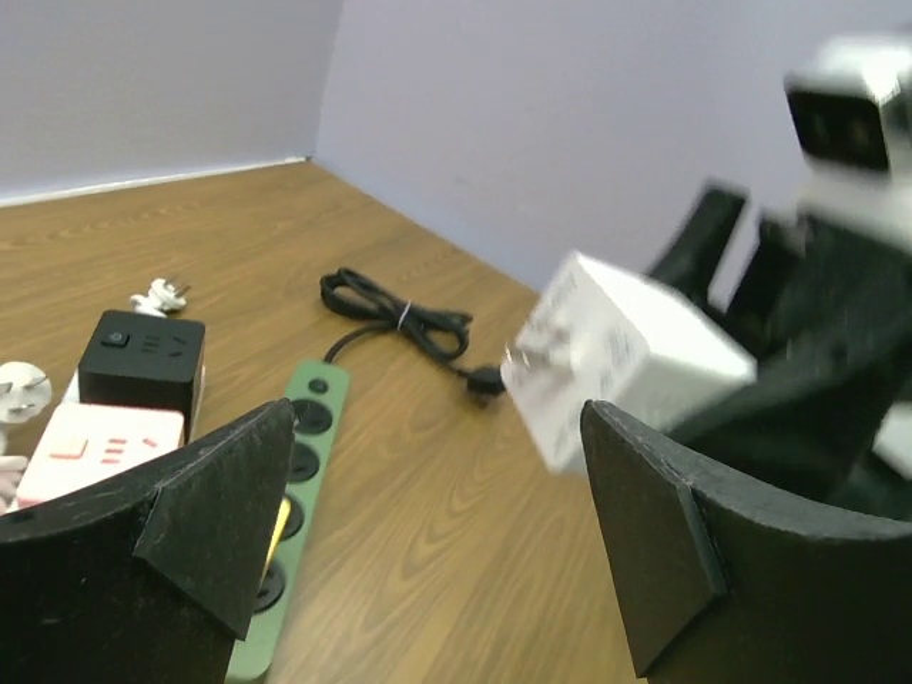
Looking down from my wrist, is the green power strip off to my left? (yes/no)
Yes.
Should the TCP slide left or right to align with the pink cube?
left
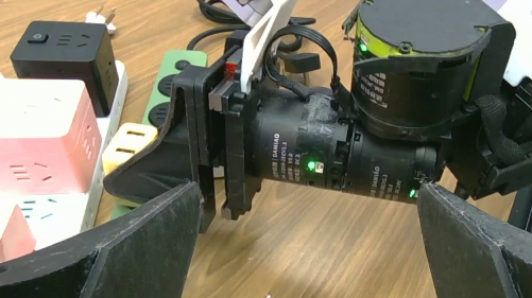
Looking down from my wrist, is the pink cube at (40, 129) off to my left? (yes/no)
Yes.
